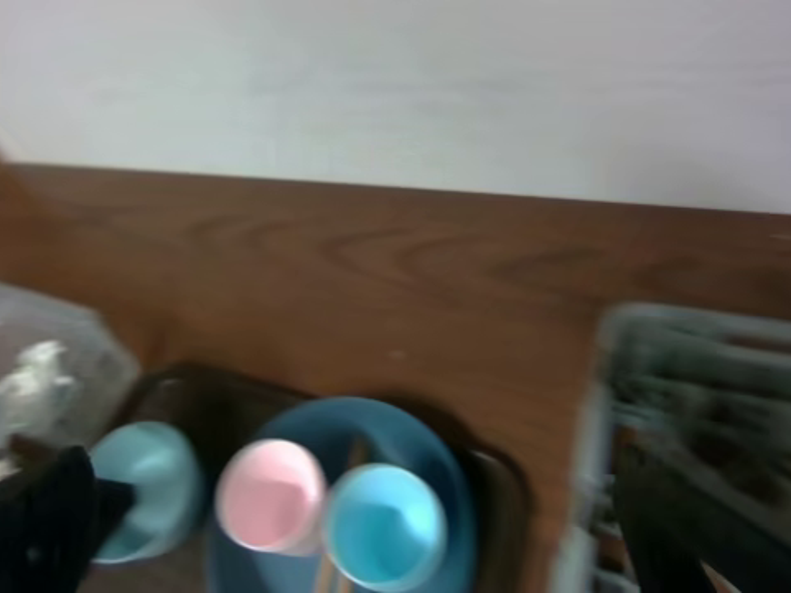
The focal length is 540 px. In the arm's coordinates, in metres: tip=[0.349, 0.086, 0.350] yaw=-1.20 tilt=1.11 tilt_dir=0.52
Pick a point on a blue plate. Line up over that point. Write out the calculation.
Blue plate: at (323, 422)
Where the gripper would land: below the picture
Offset right in the picture: about -0.117 m
Offset up in the picture: about 0.168 m
Picture right, in the arm's axes = (cos(yaw), sin(yaw)) = (cos(-1.20), sin(-1.20)) = (0.362, -0.932)
Picture up, in the arm's axes = (-sin(yaw), cos(yaw)) = (0.932, 0.362)
Move = offset right * picture right + offset up * picture up = -0.117 * (0.362, -0.932) + 0.168 * (0.932, 0.362) = (0.114, 0.170) m
New position = tip + move = (0.349, 0.086) + (0.114, 0.170) = (0.463, 0.256) m
Length of the move = sqrt(0.114^2 + 0.170^2) = 0.205 m
Lined up to begin with (within 0.02 m)? 0.205 >= 0.02, so no
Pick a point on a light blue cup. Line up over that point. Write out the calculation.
Light blue cup: at (386, 521)
Where the gripper would land: below the picture
Offset right in the picture: about -0.071 m
Offset up in the picture: about 0.089 m
Picture right, in the arm's axes = (cos(yaw), sin(yaw)) = (cos(-1.20), sin(-1.20)) = (0.362, -0.932)
Picture up, in the arm's axes = (-sin(yaw), cos(yaw)) = (0.932, 0.362)
Move = offset right * picture right + offset up * picture up = -0.071 * (0.362, -0.932) + 0.089 * (0.932, 0.362) = (0.057, 0.098) m
New position = tip + move = (0.349, 0.086) + (0.057, 0.098) = (0.406, 0.184) m
Length of the move = sqrt(0.057^2 + 0.098^2) = 0.113 m
Lined up to begin with (within 0.02 m)? 0.113 >= 0.02, so no
